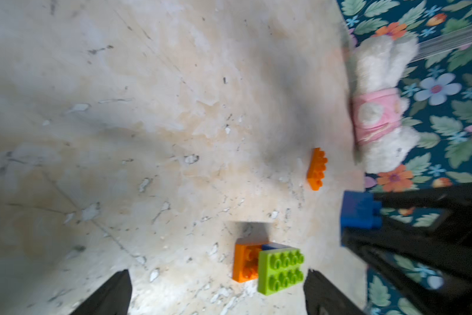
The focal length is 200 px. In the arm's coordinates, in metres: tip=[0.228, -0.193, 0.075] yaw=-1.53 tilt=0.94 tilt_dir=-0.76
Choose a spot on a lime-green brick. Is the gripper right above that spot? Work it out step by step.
Lime-green brick: at (280, 273)
Where the gripper would land: (157, 253)
Gap right in the image: about 0.102 m
Gap up in the image: about -0.029 m
Image right, in the arm's axes = (cos(yaw), sin(yaw)) = (cos(-1.53), sin(-1.53)) = (0.041, -0.999)
Image up, in the arm's axes = (-sin(yaw), cos(yaw)) = (0.999, 0.041)
Move = gap right * image right + gap up * image up = 0.102 * (0.041, -0.999) + (-0.029) * (0.999, 0.041) = (-0.025, -0.103) m
Goal = tip + move = (0.228, -0.193) + (-0.025, -0.103) = (0.203, -0.296) m
Length of the move = sqrt((-0.025)^2 + (-0.103)^2) = 0.106 m
Lined up (within 0.02 m)? 0.106 >= 0.02, so no
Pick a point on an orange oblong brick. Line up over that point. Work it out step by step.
Orange oblong brick: at (316, 173)
Where the gripper would land: (157, 253)
Gap right in the image: about 0.266 m
Gap up in the image: about 0.072 m
Image right, in the arm's axes = (cos(yaw), sin(yaw)) = (cos(-1.53), sin(-1.53)) = (0.041, -0.999)
Image up, in the arm's axes = (-sin(yaw), cos(yaw)) = (0.999, 0.041)
Move = gap right * image right + gap up * image up = 0.266 * (0.041, -0.999) + 0.072 * (0.999, 0.041) = (0.083, -0.263) m
Goal = tip + move = (0.228, -0.193) + (0.083, -0.263) = (0.311, -0.456) m
Length of the move = sqrt(0.083^2 + (-0.263)^2) = 0.276 m
Already lined up (within 0.02 m)? 0.276 >= 0.02, so no
